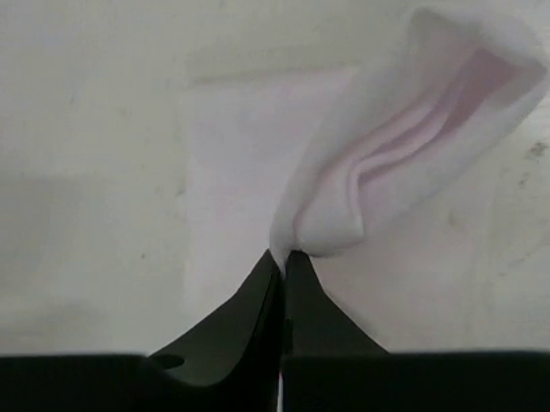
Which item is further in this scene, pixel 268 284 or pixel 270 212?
pixel 270 212

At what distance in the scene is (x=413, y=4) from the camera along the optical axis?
29.2 cm

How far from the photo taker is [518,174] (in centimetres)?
26.7

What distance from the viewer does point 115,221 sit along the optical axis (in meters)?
0.392

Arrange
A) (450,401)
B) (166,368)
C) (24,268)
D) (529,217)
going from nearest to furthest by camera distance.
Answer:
(450,401) → (166,368) → (529,217) → (24,268)

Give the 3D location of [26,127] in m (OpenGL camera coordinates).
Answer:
(-0.201, 0.064, -0.438)

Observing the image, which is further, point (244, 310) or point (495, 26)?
point (495, 26)

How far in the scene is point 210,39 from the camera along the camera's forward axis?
35.5 cm

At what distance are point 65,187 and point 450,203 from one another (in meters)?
0.289

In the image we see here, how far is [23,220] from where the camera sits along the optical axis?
1.437 feet

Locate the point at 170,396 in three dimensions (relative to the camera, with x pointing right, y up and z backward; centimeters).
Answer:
(-0.8, -1.4, -4.1)

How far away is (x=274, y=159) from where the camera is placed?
13.08 inches

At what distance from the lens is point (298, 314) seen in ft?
0.317

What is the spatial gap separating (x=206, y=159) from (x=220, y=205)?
0.032 m

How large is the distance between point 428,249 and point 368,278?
38 mm

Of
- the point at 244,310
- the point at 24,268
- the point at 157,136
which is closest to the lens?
the point at 244,310

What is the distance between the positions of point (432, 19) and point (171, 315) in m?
0.250

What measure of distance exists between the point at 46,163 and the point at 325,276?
0.817 feet

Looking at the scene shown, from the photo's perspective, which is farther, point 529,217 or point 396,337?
point 396,337

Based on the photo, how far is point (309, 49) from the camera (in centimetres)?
32.2

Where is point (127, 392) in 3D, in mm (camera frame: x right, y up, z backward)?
(-9, -12, -34)

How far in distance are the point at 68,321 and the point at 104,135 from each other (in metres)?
0.144

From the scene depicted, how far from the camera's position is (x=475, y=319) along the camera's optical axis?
0.907 ft
